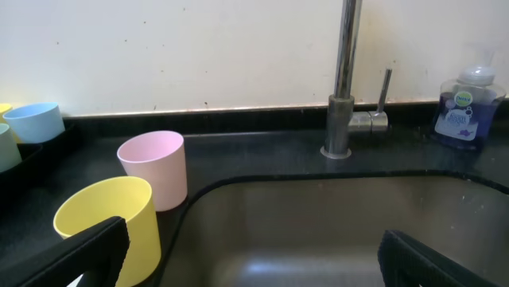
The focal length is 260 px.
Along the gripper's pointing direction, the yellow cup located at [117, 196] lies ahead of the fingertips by 13 centimetres.
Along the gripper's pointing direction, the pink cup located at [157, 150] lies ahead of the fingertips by 22 centimetres.
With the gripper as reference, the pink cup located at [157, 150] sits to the left.
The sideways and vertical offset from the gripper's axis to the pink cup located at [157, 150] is 13 centimetres to the left and 9 centimetres down.
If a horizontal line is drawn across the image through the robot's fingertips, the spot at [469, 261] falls below it.
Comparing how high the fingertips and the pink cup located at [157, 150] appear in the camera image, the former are lower.
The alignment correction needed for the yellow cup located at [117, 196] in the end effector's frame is 14 centimetres to the left and 9 centimetres down.
